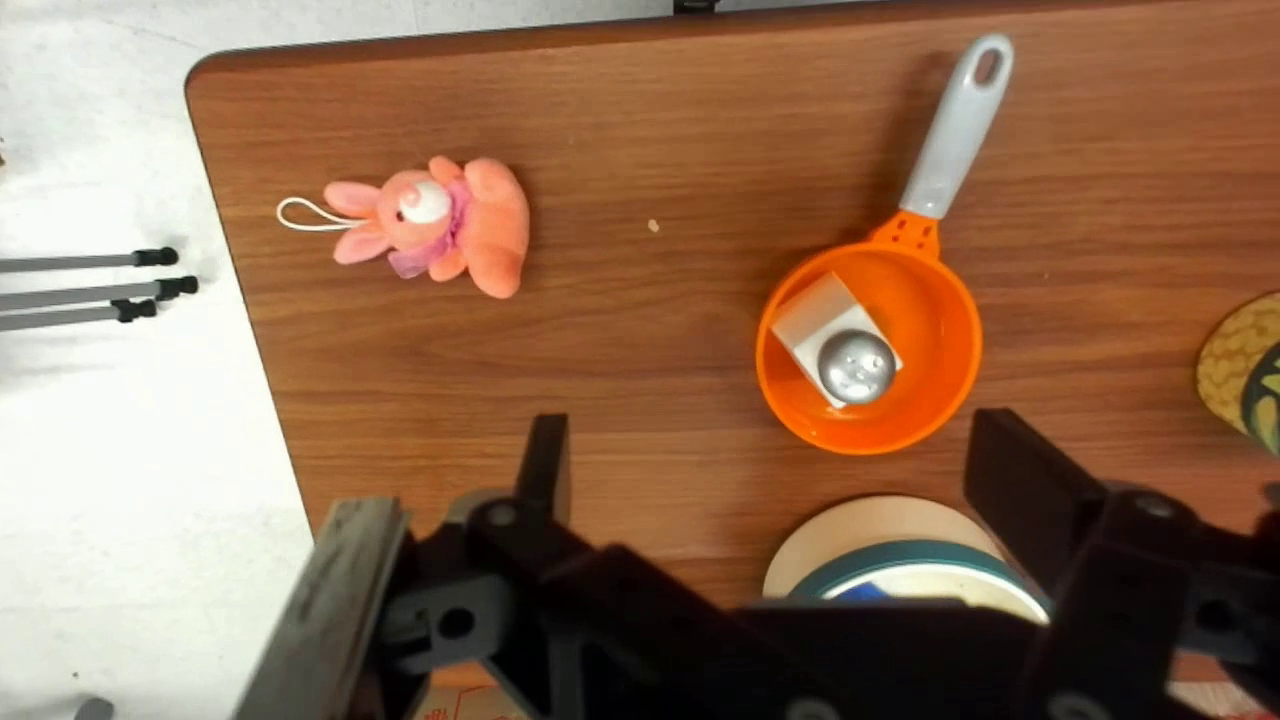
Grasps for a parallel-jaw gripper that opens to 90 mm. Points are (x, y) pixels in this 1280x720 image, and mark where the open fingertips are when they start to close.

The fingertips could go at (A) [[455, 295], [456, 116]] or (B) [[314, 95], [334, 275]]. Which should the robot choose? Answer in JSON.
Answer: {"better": "A", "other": "slips"}

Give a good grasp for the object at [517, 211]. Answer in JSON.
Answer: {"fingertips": [[421, 121], [427, 287]]}

